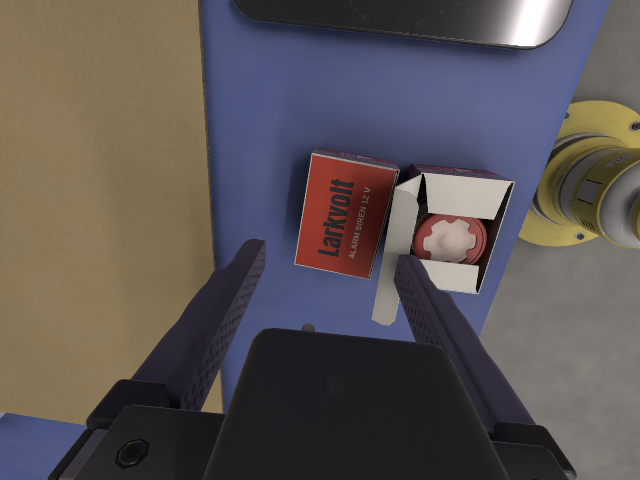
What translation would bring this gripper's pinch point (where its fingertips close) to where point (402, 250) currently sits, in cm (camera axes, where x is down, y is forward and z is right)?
(-0.6, 0.0, 3.9)

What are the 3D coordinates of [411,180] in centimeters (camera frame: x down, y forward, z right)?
(-3.6, 18.8, 5.6)

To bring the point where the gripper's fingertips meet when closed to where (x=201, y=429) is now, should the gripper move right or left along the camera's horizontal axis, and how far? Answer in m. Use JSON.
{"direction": "left", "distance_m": 0.027}

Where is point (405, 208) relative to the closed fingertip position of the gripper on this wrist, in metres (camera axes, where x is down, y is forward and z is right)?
(-0.028, -0.007, 0.039)

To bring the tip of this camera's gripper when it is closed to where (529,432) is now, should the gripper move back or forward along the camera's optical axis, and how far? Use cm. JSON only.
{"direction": "back", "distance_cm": 9.8}

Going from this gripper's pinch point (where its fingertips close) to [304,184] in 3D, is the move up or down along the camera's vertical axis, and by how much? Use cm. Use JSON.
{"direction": "up", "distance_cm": 6.0}

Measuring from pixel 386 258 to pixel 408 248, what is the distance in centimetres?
1.5

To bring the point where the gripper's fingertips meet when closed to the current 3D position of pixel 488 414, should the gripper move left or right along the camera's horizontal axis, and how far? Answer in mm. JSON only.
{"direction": "right", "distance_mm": 36}

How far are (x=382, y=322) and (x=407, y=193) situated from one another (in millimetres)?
81

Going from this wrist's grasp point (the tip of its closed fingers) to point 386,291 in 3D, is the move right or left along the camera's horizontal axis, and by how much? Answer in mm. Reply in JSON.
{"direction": "right", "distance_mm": 33}

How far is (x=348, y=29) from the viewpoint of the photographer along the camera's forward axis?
0.21m

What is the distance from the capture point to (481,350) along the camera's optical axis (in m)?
0.10

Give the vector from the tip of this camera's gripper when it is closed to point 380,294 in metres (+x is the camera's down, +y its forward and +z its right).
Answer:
(0.021, 0.017, 0.030)

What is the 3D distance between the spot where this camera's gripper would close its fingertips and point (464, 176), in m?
0.11

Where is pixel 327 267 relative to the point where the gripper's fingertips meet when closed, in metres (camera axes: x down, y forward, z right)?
(0.010, 0.075, 0.000)

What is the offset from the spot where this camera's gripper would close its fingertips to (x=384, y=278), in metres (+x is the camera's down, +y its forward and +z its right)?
(0.011, 0.012, 0.032)

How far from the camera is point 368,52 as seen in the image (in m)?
0.23

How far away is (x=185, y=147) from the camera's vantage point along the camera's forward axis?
0.853 ft

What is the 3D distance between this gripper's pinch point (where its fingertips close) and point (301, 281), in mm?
142
